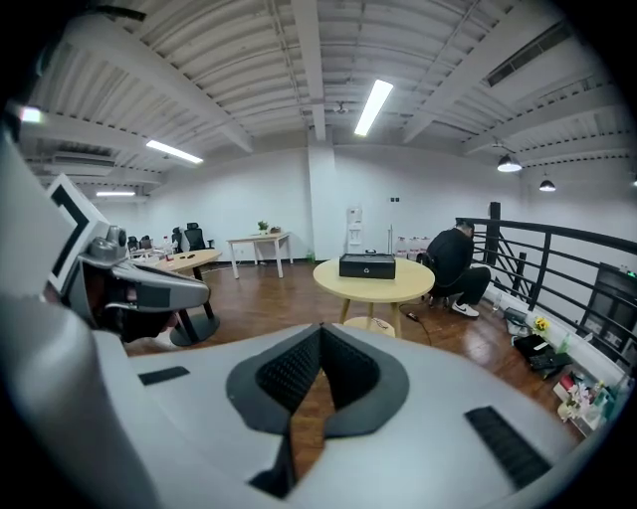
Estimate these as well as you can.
the spot at pixel (278, 254) vs the spot at pixel (357, 218) farther: The spot at pixel (357, 218).
distance from camera to the spot at pixel (343, 234): 3.25 m.
the spot at pixel (329, 245) observed depth: 3.23 m.
the spot at pixel (349, 150) depth value: 2.89 m.
